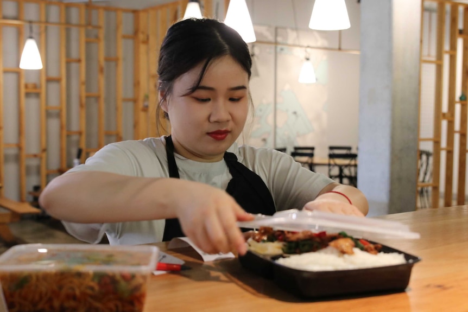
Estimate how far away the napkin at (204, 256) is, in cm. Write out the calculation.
Edge pixels: (173, 238), (232, 258)
Real size parallel to the image plane ≈ 15.6 cm
Apparent size = √((232 − 173)² + (258 − 238)²) = 62 px
Focal length ≈ 520 px
Depth = focal length × real size ÷ apparent size = 520 × 15.6 ÷ 62 = 130.8 cm
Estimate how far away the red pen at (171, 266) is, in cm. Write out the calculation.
Edge pixels: (156, 266), (191, 268)
Real size parallel to the image plane ≈ 7.8 cm
Apparent size = √((191 − 156)² + (268 − 266)²) = 35 px
Depth = focal length × real size ÷ apparent size = 520 × 7.8 ÷ 35 = 115.9 cm
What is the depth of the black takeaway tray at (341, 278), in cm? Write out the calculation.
Edge pixels: (243, 267), (420, 258)
Real size parallel to the image plane ≈ 33.4 cm
Apparent size = √((420 − 243)² + (267 − 258)²) = 177 px
Depth = focal length × real size ÷ apparent size = 520 × 33.4 ÷ 177 = 98.1 cm
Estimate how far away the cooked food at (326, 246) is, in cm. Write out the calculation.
Edge pixels: (248, 247), (403, 255)
Real size parallel to the image plane ≈ 33.2 cm
Apparent size = √((403 − 248)² + (255 − 247)²) = 155 px
Depth = focal length × real size ÷ apparent size = 520 × 33.2 ÷ 155 = 111.4 cm
